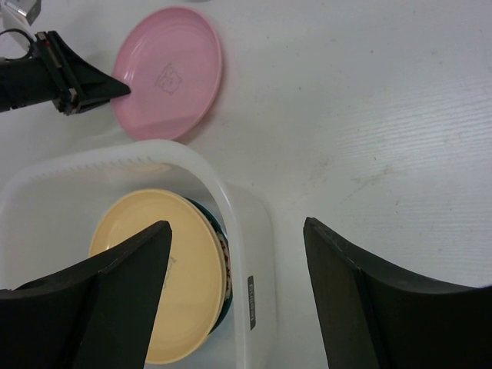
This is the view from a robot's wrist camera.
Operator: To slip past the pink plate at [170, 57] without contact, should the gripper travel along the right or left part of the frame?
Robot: right
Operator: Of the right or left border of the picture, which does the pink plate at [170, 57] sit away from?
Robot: right
